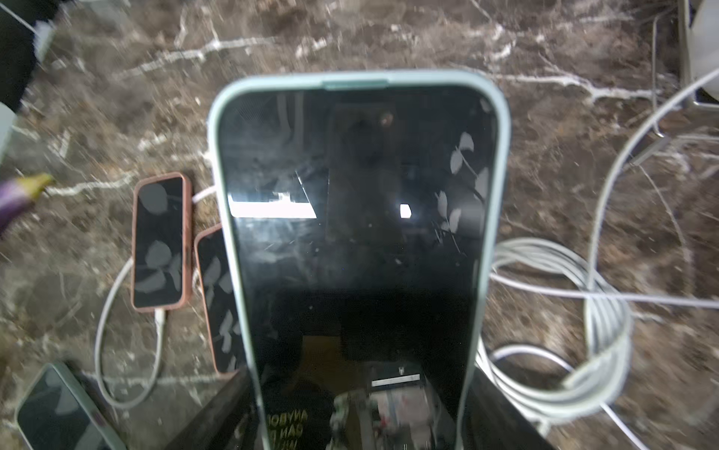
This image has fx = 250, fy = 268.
<question>Looking at this photo, what's the depth of the spot at pixel 635,15? Use a full sentence.</question>
<answer>The distance from the camera to the spot at pixel 635,15 is 25.9 cm.</answer>
<question>How far is the spot at pixel 633,130 to the spot at pixel 158,287? Use a full sentence.</question>
<answer>Measured in 3D, the distance from the spot at pixel 633,130 to the spot at pixel 158,287 is 51.8 cm.</answer>
<question>How far is the spot at pixel 545,349 from where the picture was taken? Use a full sentence.</question>
<answer>The camera is separated from the spot at pixel 545,349 by 21.8 cm.</answer>
<question>The spot at pixel 499,79 is how far from the camera? Use a full sentence.</question>
<answer>Measured from the camera, the spot at pixel 499,79 is 27.3 cm away.</answer>
<question>Tell me the distance from the camera to the spot at pixel 158,287. Use a full sentence.</question>
<answer>The distance between the camera and the spot at pixel 158,287 comes out to 29.3 cm.</answer>
